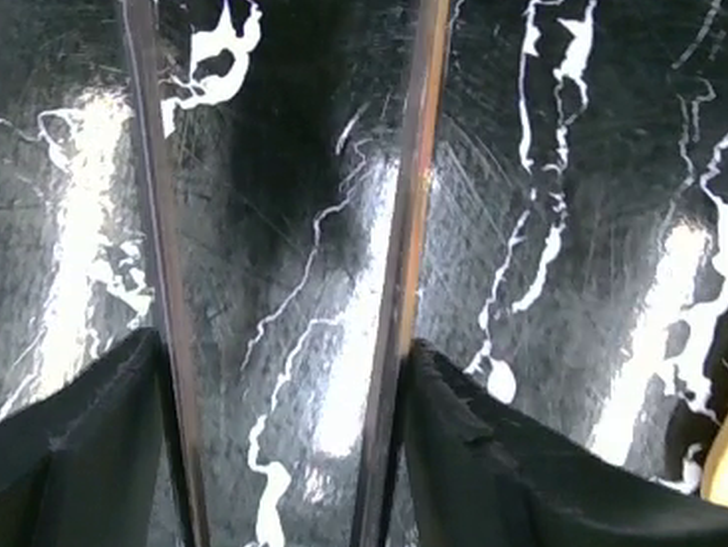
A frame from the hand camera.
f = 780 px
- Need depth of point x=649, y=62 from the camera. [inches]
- Approx. 8.2 inches.
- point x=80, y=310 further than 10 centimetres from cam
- Yep.
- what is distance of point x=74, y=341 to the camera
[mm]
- Approx. 212 millimetres.
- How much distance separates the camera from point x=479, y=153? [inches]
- Approx. 8.2 inches.
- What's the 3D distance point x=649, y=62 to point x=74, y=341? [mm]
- Approx. 173 millimetres.
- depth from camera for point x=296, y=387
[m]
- Approx. 0.224 metres.
